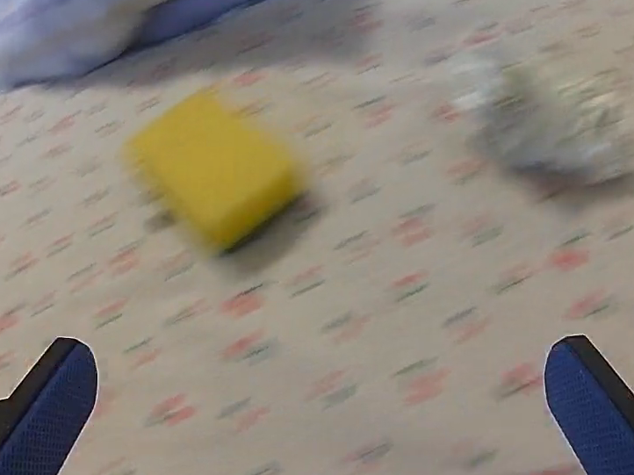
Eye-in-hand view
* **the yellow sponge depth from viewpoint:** 26 centimeters.
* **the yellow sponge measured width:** 6 centimeters.
